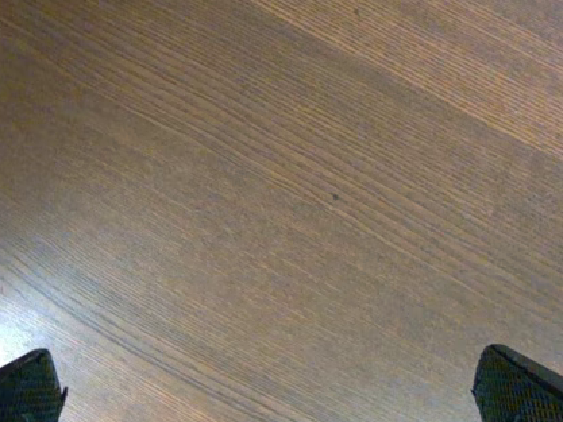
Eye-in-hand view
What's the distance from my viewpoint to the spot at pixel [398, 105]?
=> ~0.302 m
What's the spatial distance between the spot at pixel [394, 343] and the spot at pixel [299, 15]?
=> ~0.239 m
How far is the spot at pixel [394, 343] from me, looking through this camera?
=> ~0.309 m
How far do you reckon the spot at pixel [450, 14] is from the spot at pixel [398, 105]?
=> ~0.069 m
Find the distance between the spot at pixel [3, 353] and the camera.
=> ~0.336 m
